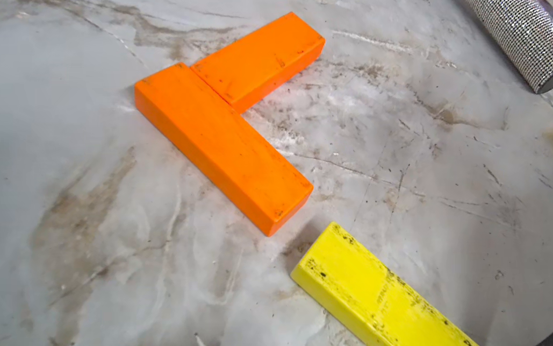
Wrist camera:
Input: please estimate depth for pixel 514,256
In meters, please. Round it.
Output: 0.20 meters.
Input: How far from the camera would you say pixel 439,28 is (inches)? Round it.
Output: 13 inches.
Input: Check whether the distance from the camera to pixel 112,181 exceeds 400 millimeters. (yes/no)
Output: No.
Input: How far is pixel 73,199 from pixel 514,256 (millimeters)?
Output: 228 millimeters.
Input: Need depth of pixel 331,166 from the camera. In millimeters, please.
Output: 198 millimeters.
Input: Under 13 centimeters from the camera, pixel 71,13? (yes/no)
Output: No.
